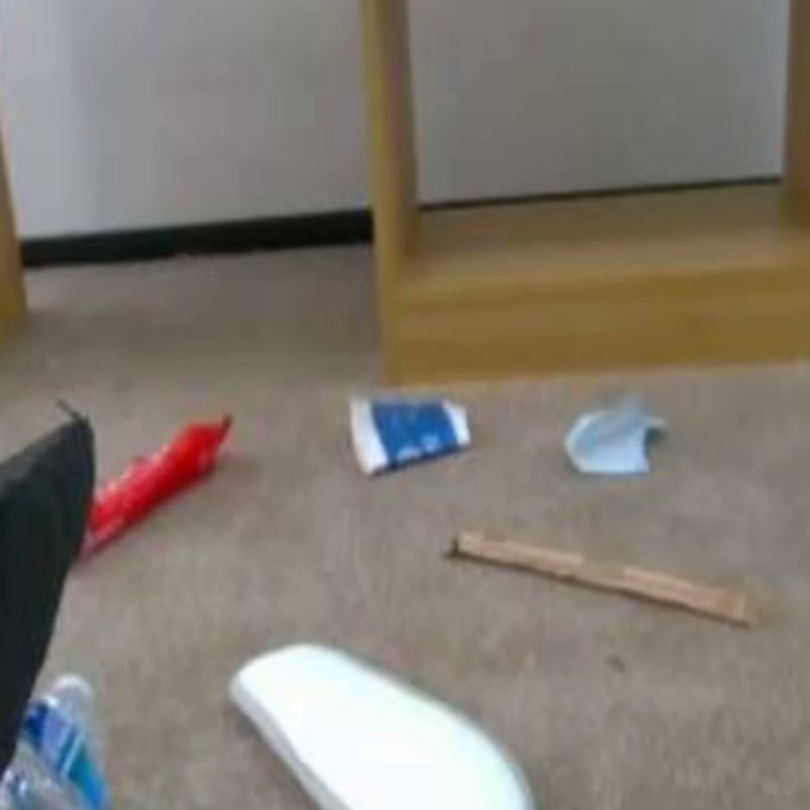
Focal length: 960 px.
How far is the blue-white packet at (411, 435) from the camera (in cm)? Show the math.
Real size ≈ 12.5 cm
Edges: (351, 435), (468, 435)
Size in pixels = 468 − 351 = 117 px
Distance from the camera = focal length × real size ÷ size in pixels = 960 × 12.5 ÷ 117 = 102.6 cm
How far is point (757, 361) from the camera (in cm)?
113.0
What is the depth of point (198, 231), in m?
1.830
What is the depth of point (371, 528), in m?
0.891
